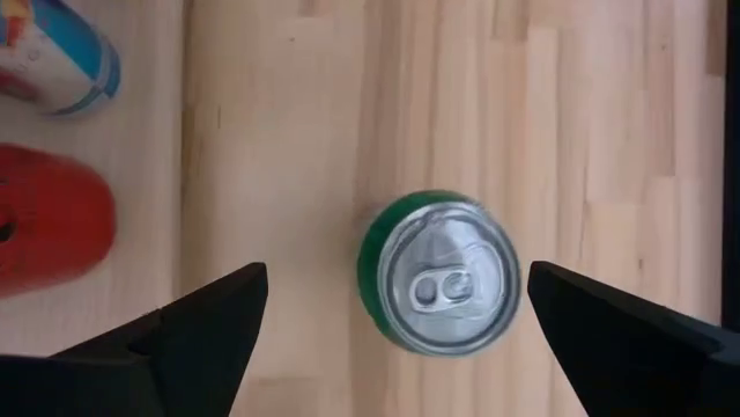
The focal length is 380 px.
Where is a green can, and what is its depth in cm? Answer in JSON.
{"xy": [437, 265], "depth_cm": 13.1}
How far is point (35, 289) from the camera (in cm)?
15.7
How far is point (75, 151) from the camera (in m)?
0.196
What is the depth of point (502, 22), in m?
0.265
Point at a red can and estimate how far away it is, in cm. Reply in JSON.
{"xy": [58, 207], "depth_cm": 15.2}
